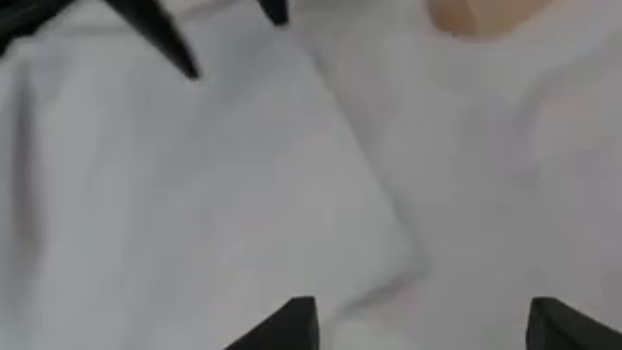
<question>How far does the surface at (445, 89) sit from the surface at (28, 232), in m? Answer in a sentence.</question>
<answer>Between the surface at (28, 232) and the surface at (445, 89), the distance is 0.228 m.</answer>
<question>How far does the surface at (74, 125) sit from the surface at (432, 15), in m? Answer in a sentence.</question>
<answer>Between the surface at (432, 15) and the surface at (74, 125), the distance is 0.217 m.</answer>
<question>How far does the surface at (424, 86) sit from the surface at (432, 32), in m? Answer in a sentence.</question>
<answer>Between the surface at (432, 32) and the surface at (424, 86), the distance is 0.033 m.</answer>
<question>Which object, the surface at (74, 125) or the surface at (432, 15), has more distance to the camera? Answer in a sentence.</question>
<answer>As for the surface at (74, 125) and the surface at (432, 15), the farther away is the surface at (74, 125).</answer>
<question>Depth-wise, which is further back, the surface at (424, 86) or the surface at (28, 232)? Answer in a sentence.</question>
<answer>For the surface at (424, 86) versus the surface at (28, 232), the deeper object is the surface at (28, 232).</answer>
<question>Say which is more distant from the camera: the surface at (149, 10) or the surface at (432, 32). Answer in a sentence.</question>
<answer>Comparing how far the surface at (149, 10) and the surface at (432, 32) are from the camera, the farther is the surface at (432, 32).</answer>
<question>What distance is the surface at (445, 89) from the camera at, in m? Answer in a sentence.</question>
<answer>The distance from the camera to the surface at (445, 89) is 0.257 m.</answer>
